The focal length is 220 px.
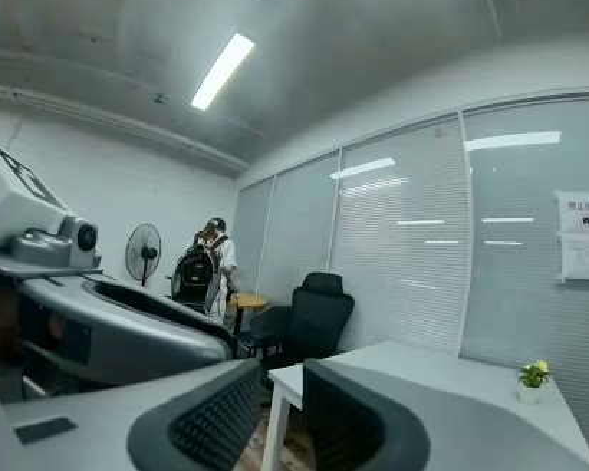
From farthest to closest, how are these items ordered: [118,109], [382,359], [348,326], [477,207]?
[118,109] → [348,326] → [477,207] → [382,359]

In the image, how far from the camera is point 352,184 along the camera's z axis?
1810mm

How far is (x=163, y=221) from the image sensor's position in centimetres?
275.1

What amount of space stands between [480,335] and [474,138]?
3.945 ft

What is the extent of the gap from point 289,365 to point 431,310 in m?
1.02

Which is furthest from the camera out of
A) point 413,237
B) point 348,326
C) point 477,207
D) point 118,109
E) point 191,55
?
point 118,109

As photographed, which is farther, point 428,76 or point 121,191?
point 121,191

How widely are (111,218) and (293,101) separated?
2906mm

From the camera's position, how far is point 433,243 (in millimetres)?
1241

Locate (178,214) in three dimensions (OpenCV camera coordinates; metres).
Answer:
(-1.659, -0.313, 2.889)

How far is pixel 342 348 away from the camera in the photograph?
152.2 cm

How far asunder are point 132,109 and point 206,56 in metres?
1.48

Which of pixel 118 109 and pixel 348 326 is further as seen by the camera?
pixel 118 109

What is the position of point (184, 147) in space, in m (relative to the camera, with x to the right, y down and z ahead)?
(-1.459, -1.199, 2.618)

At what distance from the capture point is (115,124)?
2.05 meters

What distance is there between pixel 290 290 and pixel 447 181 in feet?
5.25

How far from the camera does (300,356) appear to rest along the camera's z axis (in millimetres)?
1471

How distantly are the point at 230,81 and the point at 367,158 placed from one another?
204.5 cm

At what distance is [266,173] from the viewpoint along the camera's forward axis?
9.470ft

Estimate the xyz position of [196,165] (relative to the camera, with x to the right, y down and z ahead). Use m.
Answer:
(-1.501, -1.084, 3.088)

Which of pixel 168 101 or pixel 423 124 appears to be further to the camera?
pixel 168 101

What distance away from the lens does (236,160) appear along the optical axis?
9.598 ft

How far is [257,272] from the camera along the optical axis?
8.347 feet
